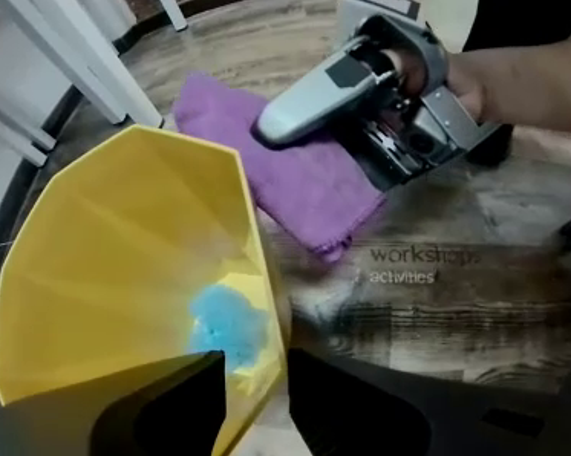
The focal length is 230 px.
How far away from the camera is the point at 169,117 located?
1.972 ft

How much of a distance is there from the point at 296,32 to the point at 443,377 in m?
1.011

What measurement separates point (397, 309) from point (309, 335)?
136 millimetres

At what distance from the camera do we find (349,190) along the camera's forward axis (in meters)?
0.134

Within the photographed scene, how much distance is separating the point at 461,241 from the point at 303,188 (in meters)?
0.355

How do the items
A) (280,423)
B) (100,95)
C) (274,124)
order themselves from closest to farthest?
(274,124), (280,423), (100,95)

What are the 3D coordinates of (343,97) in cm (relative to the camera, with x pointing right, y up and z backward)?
(3.4, 7.4, -12.2)

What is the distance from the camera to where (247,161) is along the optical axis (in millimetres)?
130

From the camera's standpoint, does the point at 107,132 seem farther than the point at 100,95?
Yes

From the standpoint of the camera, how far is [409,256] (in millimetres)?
348

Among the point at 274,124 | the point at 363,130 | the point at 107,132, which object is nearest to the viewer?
the point at 274,124

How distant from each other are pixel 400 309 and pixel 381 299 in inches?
1.25

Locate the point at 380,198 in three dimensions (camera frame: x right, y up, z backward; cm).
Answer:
(6.0, 1.9, -14.4)

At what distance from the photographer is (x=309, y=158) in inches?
5.17

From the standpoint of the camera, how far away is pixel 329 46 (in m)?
0.623

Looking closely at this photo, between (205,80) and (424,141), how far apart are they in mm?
154

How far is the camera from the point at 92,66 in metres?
0.363

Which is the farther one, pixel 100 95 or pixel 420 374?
pixel 100 95

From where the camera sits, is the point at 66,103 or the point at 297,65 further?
the point at 66,103

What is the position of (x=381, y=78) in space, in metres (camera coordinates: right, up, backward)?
(0.063, 0.094, -0.131)

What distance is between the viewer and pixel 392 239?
0.364 m

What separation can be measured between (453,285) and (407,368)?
0.469 ft

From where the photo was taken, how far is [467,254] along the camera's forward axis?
0.332 metres
